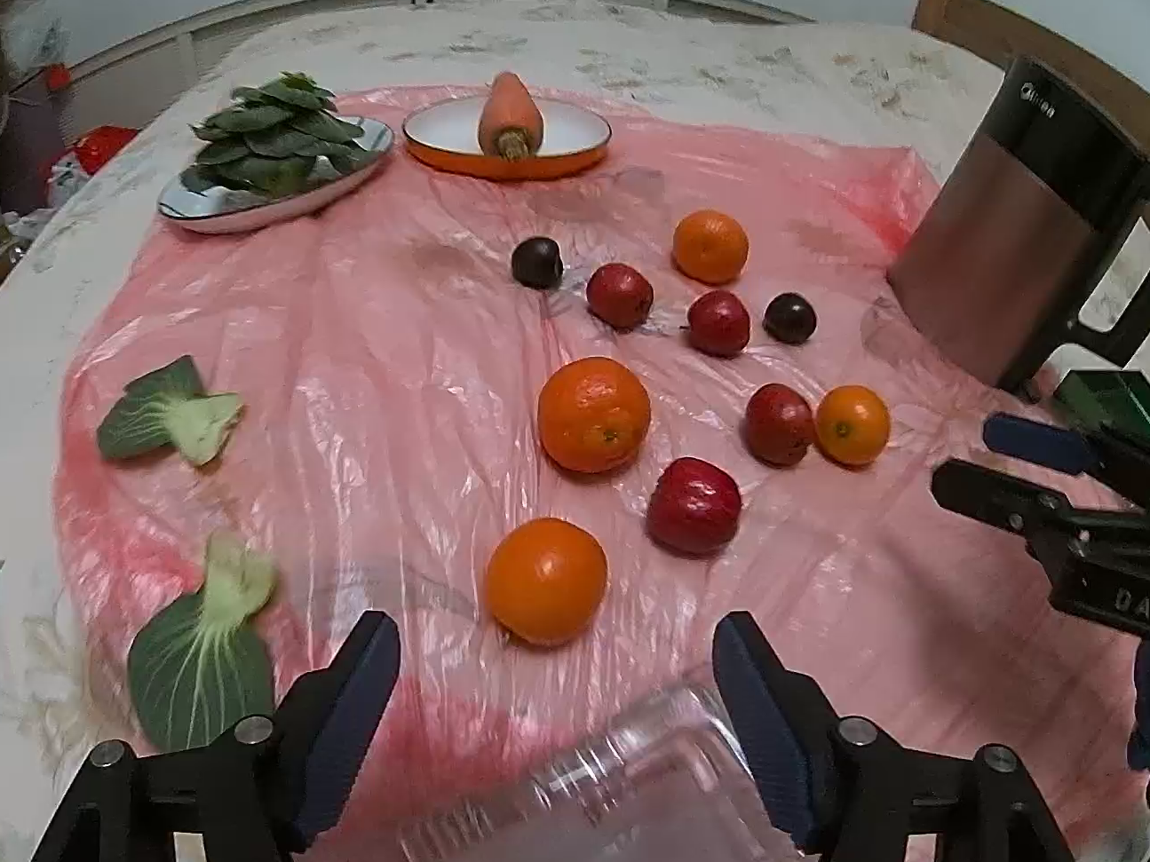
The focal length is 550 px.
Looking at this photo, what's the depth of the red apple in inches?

7.3 in.

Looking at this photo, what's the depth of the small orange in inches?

8.4 in.

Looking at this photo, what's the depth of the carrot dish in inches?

12.7 in.

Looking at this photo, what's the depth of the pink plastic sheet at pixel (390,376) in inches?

8.7 in.

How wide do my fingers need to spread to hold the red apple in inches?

1.3 in.

